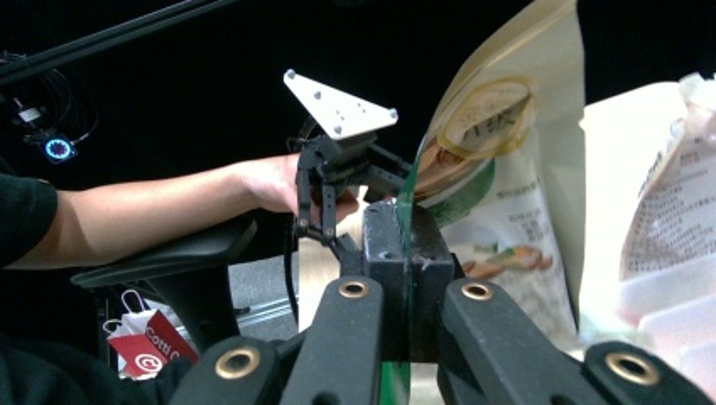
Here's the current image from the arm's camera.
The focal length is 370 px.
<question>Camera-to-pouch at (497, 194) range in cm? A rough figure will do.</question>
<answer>15cm</answer>
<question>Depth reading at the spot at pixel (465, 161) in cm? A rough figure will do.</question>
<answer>12cm</answer>
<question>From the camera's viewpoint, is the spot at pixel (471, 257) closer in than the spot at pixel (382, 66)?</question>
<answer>Yes</answer>
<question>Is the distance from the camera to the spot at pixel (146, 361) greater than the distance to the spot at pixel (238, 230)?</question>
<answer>Yes</answer>
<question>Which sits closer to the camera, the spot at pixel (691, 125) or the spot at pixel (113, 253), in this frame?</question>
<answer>The spot at pixel (691, 125)</answer>
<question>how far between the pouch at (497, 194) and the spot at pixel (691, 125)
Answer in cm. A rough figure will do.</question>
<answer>12cm</answer>
